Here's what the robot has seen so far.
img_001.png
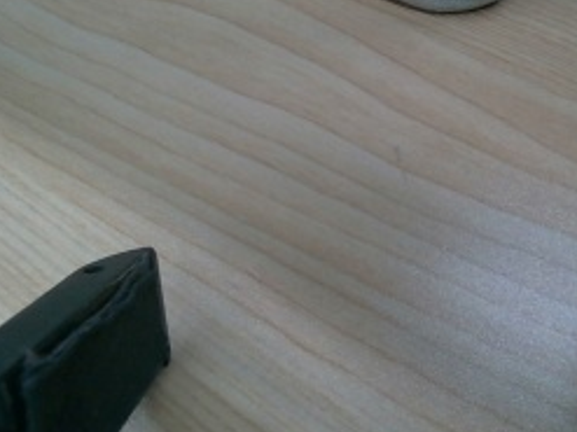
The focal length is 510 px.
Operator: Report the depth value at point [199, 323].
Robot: Roughly 102 mm.
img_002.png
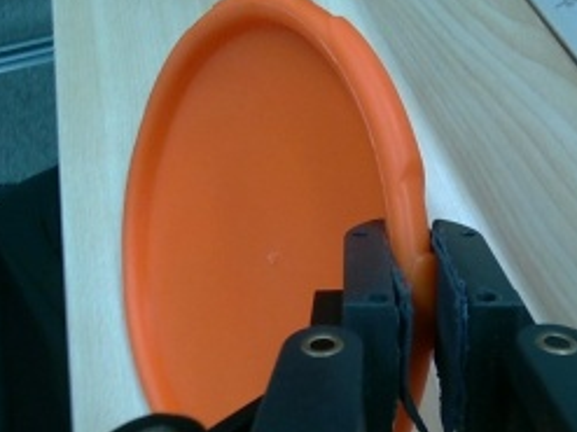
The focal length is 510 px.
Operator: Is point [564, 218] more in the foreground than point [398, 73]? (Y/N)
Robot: Y
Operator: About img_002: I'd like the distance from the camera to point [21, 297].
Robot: It's roughly 305 mm from the lens.
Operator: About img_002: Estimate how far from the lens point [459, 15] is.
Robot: The depth is 276 mm.
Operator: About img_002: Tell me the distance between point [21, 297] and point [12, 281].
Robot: The distance is about 13 mm.
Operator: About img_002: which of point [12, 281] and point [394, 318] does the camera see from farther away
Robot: Farther: point [12, 281]
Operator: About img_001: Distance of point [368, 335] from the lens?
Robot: I'd say 96 mm.
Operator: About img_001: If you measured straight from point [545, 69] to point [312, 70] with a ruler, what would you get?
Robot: The distance is about 59 mm.
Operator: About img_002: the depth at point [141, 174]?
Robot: Roughly 221 mm from the viewpoint.
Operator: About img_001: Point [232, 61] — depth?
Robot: The camera is 133 mm from point [232, 61].
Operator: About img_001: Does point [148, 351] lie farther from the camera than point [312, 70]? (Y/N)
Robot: N
